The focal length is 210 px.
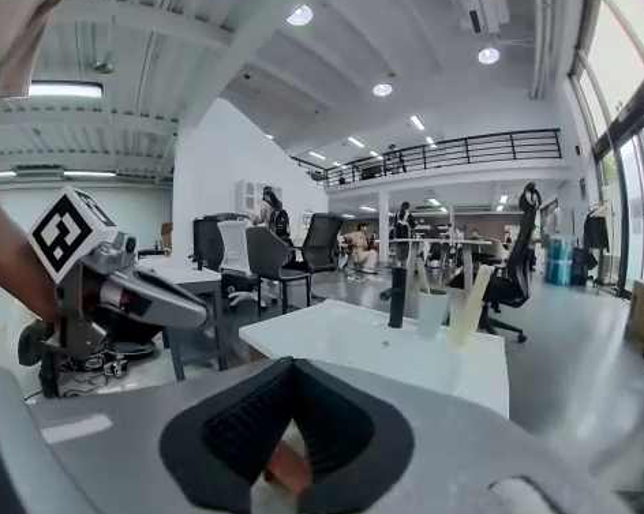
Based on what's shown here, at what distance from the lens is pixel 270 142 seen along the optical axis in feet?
12.891

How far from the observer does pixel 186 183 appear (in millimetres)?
2197

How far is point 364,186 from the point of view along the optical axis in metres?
6.015

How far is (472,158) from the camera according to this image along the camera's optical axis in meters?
4.526

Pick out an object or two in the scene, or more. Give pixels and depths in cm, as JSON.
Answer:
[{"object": "sink", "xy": [389, 338], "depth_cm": 52.1}]

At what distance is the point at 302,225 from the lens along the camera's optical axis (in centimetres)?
462.7

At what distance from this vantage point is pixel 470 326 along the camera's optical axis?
44.8 cm

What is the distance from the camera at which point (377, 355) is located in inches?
17.82

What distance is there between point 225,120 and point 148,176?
8.225ft

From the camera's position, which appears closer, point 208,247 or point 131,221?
point 208,247

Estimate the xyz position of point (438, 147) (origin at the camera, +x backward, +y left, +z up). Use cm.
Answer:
(-521.1, -337.7, 306.9)

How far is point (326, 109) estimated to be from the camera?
5891 millimetres

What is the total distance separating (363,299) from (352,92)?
230.96 inches

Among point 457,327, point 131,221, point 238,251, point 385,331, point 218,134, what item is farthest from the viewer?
point 131,221

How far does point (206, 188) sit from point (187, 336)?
2.255 m

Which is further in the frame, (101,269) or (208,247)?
(208,247)

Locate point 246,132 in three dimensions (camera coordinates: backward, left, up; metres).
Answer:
(-3.370, 1.365, 2.349)

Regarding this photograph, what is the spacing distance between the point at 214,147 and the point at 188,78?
139.1cm
